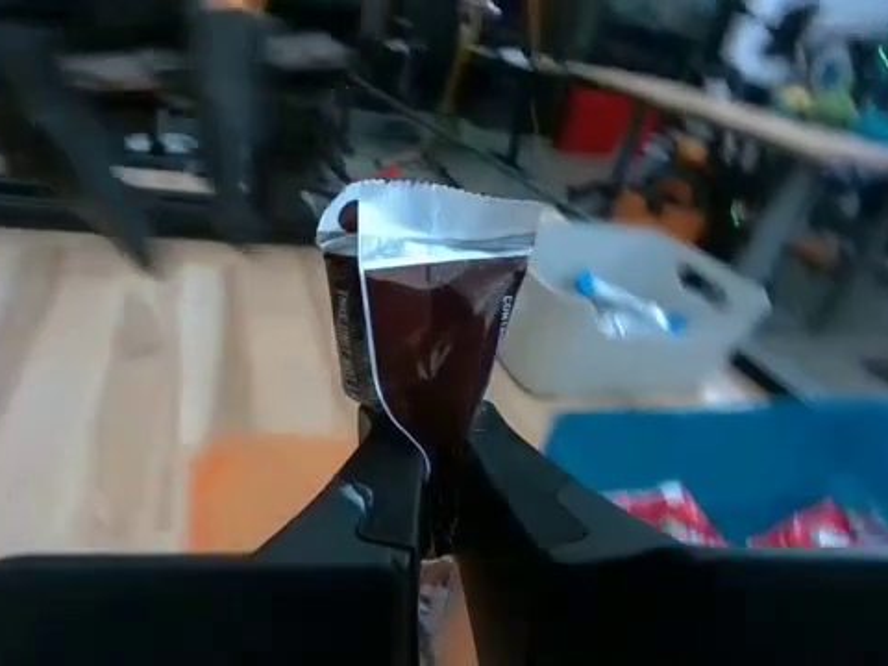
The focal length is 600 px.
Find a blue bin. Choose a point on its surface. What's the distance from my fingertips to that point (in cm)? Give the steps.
Where the fingertips would meet: pixel (447, 432), depth ≈ 10.9 cm
Blue bin: pixel (861, 452), depth ≈ 36.9 cm
Forward = object depth - fingertip depth = 36.9 - 10.9 = 26.0 cm
Right of the fingertips ≈ 28.2 cm
Down from the fingertips ≈ 5.8 cm
Distance = √(forward² + right² + down²) = √(26.0² + 28.2² + 5.8²) = 38.8 cm
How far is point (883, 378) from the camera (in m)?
2.542
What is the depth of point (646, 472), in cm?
32.6
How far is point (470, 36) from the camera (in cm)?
362.7
